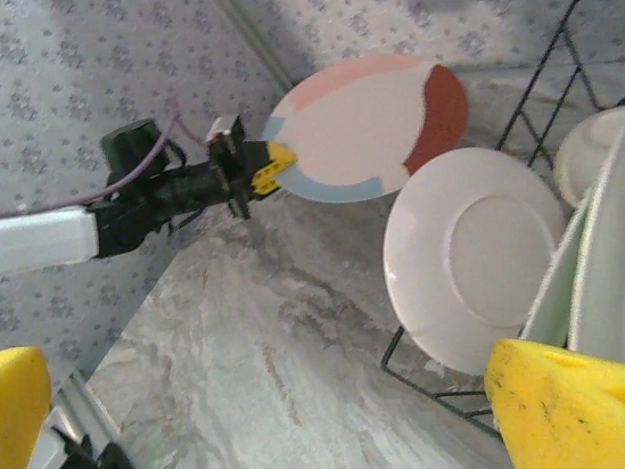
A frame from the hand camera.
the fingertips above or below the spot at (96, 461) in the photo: above
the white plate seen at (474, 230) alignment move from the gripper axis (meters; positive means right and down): (0.18, 0.11)
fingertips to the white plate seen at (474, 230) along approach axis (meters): 0.25
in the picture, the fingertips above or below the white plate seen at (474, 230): below
